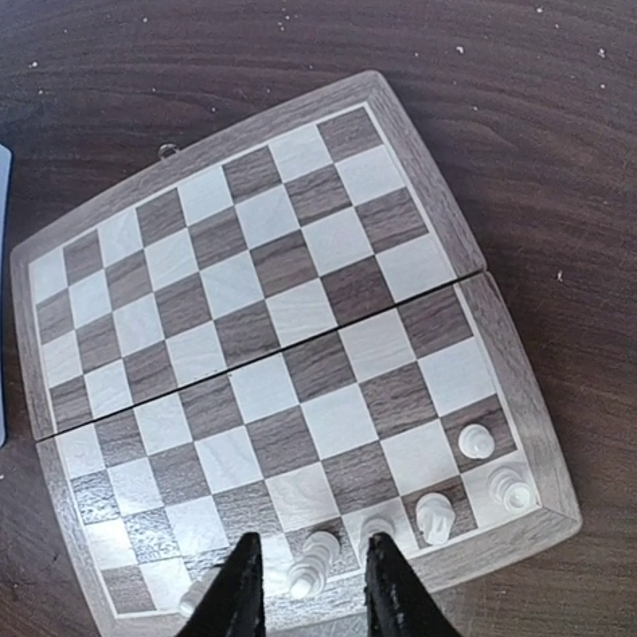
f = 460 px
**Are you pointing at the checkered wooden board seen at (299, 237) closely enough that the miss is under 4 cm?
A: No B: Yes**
B

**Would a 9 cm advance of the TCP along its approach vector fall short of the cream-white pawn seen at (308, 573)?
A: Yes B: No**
B

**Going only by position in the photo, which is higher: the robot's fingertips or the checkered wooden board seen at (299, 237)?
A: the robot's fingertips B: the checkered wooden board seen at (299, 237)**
B

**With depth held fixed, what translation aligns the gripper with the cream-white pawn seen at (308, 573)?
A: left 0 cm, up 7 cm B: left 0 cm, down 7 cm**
B

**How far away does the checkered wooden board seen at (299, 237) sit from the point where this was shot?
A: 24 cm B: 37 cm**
A

